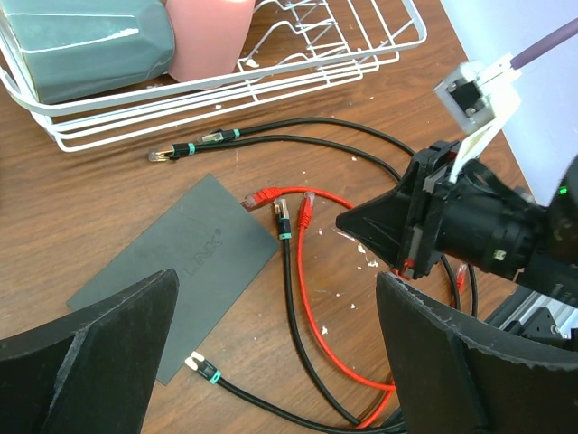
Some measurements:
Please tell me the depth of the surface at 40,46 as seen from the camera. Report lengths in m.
0.228 m or so.

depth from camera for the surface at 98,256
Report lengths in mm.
Looks like 296 mm.

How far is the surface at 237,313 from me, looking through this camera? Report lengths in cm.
Depth: 34.0 cm.

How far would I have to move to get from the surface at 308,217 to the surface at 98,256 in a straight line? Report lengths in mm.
Around 208 mm, point to point.

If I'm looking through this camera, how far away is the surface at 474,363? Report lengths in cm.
I'd say 6.9 cm.

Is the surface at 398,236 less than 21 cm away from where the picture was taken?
No.

